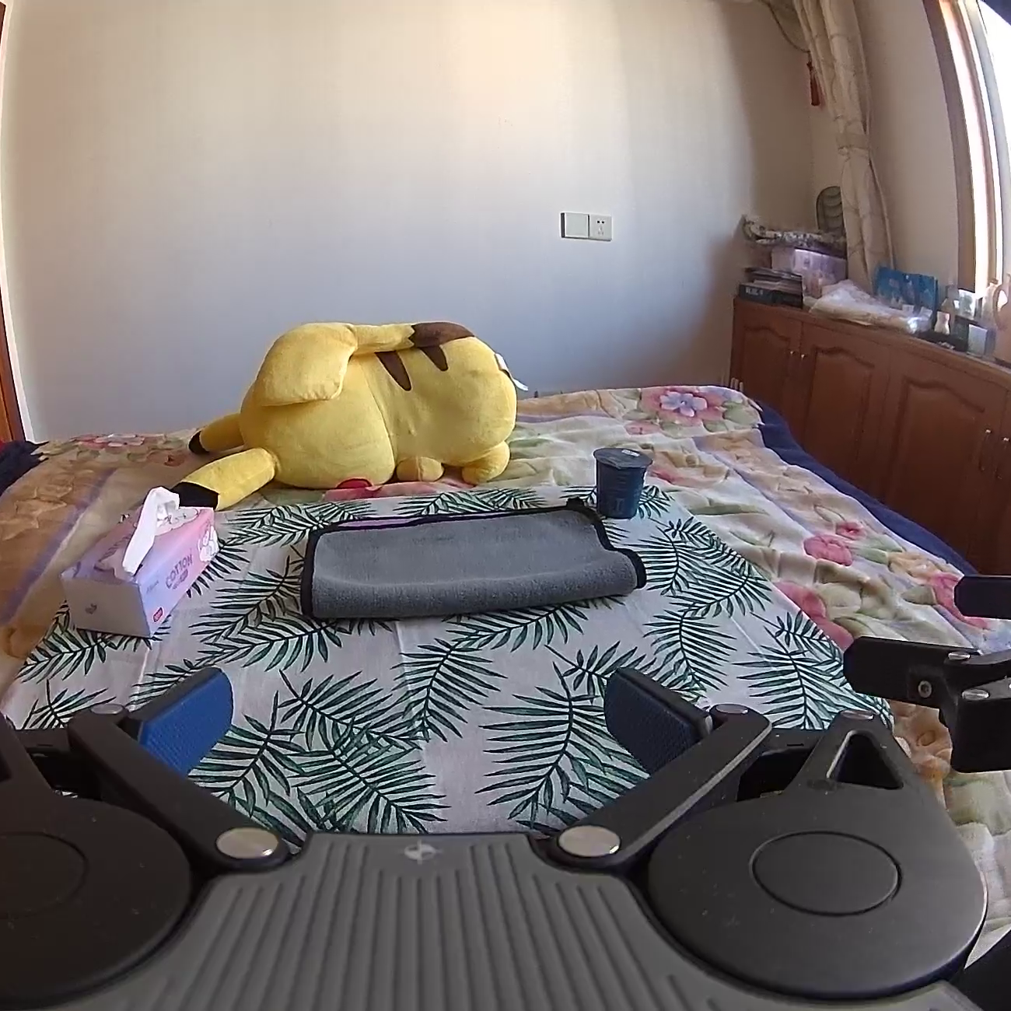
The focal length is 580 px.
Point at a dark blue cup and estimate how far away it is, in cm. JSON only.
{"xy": [621, 468], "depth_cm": 60.4}
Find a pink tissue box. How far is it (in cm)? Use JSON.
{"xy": [103, 602], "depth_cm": 42.8}
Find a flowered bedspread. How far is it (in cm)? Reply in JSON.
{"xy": [756, 500], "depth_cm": 70.8}
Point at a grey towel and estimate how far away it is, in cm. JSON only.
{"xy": [427, 566], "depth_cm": 51.7}
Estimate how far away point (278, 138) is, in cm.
136.8
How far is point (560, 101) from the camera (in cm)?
138.4
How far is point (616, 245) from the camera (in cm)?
161.6
